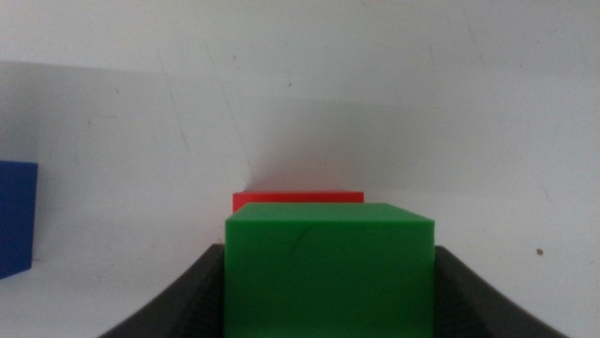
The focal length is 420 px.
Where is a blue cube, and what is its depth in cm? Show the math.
Pixel: (16, 218)
Endpoints: (19, 161), (19, 272)
Apparent size = 272 − 161 = 111 px
Real size ≈ 4.9 cm
Depth = focal length × real size / apparent size = 420 × 4.9 / 111 = 18.5 cm
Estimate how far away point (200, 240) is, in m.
0.199
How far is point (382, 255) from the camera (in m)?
0.107
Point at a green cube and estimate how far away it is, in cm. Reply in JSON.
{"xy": [328, 270], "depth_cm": 10.6}
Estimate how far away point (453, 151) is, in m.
0.212
